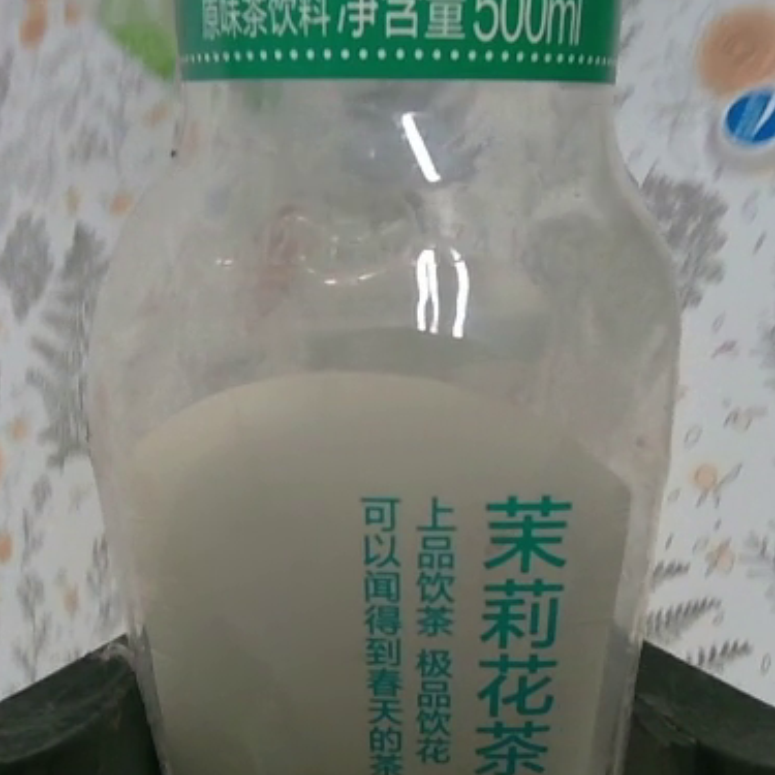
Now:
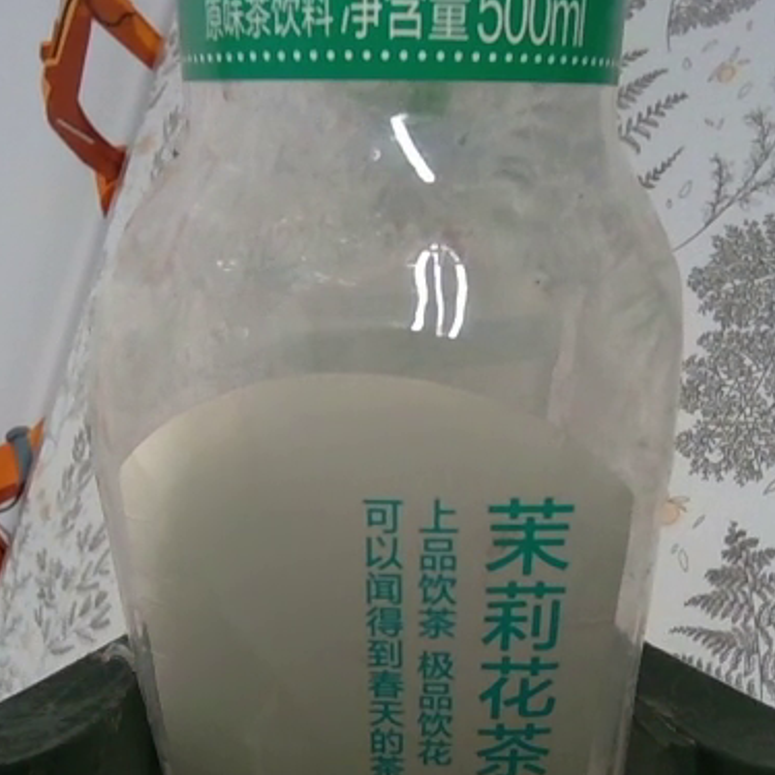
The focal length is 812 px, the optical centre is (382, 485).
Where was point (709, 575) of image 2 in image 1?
hidden
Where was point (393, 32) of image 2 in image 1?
moved
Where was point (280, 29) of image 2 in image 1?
moved
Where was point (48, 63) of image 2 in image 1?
out of view
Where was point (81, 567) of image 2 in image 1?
out of view
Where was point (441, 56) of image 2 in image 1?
moved
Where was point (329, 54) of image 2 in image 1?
moved
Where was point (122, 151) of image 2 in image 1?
out of view
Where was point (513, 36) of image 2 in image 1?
moved
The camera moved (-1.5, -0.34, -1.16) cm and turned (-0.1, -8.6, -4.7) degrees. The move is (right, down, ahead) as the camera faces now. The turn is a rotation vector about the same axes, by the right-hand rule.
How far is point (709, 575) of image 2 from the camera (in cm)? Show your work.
Match in image 1: hidden, so can't triangulate
Estimated depth ~ 34.3 cm
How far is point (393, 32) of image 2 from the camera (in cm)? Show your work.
Match in image 1: it moved, so can't triangulate
Estimated depth ~ 6.2 cm
